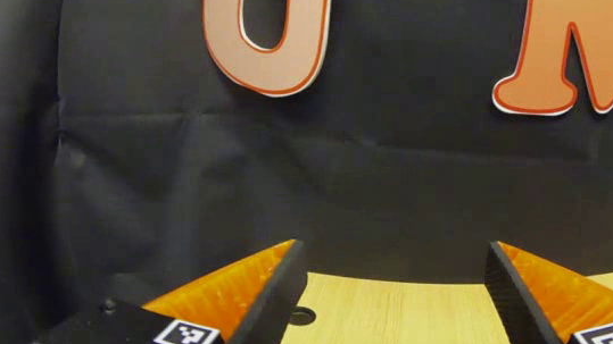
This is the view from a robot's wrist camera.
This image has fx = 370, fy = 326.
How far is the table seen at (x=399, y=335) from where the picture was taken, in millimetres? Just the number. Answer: 542
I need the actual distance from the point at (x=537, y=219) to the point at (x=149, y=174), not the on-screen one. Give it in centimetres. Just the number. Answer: 68.8
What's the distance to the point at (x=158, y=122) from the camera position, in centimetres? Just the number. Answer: 62.2
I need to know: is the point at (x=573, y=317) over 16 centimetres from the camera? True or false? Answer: false
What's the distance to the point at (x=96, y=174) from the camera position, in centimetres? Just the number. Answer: 63.6
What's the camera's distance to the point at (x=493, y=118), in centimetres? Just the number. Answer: 43.1
